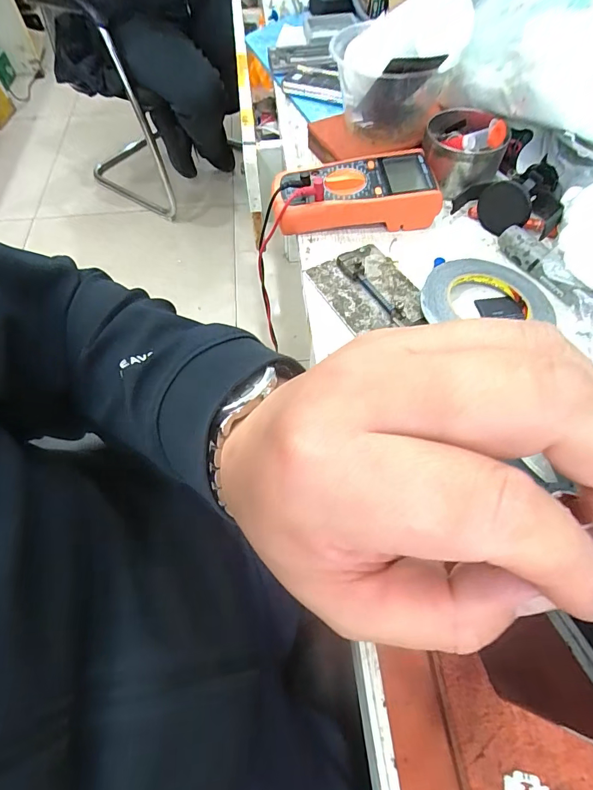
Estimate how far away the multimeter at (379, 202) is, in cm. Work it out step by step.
Edges: (280, 221), (441, 193)
Actual size ≈ 18.6 cm
Apparent size = √((441 - 280)² + (221 - 193)²) = 163 px
Focal length ≈ 410 px
Distance from the camera = focal length × actual size / apparent size = 410 × 18.6 / 163 = 46.8 cm
